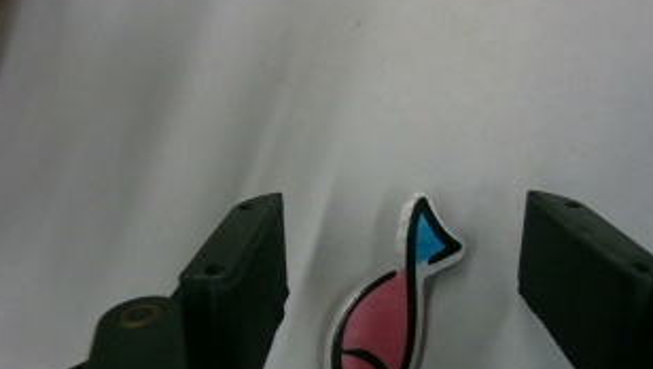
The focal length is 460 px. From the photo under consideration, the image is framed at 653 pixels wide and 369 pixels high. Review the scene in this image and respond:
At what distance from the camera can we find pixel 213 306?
66 millimetres

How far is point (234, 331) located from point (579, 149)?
9.4 centimetres

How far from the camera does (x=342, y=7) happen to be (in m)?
0.13

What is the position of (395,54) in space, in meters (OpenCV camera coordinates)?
(0.019, -0.036, 0.126)

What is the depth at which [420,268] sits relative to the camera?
11.0 centimetres

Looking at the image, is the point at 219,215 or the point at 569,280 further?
the point at 219,215

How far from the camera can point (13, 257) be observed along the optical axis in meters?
0.14

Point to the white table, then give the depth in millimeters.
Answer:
(556,66), 115 millimeters

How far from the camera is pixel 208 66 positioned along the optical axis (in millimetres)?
138

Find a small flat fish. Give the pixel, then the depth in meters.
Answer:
(386,329), 0.109 meters

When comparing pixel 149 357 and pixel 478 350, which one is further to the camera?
pixel 478 350

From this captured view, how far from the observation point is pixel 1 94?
0.15 m

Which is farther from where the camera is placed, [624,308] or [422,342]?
[422,342]

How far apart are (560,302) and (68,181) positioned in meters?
0.14

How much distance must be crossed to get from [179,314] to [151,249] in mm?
73

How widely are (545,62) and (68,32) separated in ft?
0.47

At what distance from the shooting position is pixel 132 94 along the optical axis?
14.2 centimetres

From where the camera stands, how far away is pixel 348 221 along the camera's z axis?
0.398 ft

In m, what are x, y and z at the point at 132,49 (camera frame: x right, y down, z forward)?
(-0.058, -0.040, 0.144)
